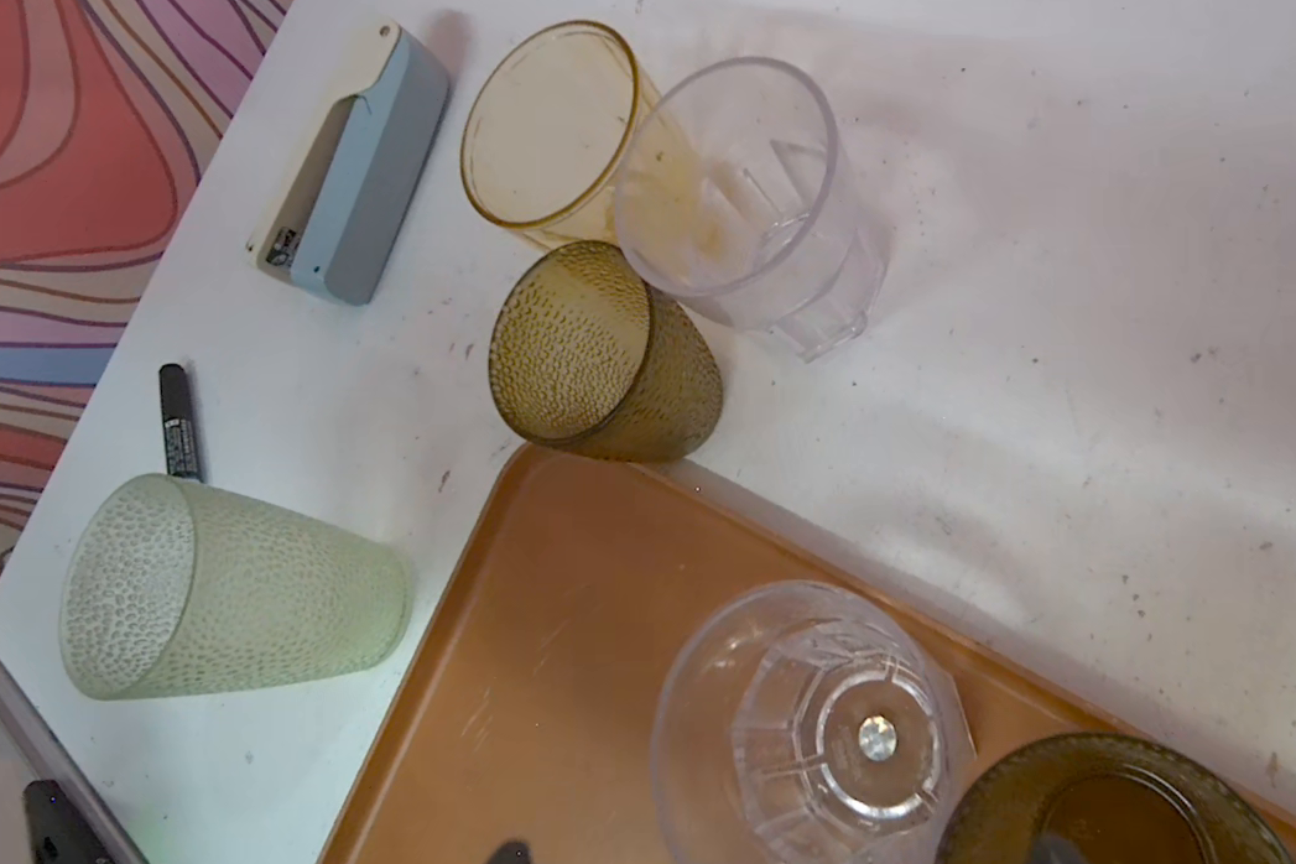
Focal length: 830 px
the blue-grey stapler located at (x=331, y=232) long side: 14.0 cm.
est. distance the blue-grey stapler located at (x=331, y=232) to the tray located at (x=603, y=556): 23.7 cm.
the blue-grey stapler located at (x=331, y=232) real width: 6.5 cm.
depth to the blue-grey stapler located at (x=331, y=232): 44.7 cm.
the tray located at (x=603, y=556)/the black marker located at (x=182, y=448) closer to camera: The tray.
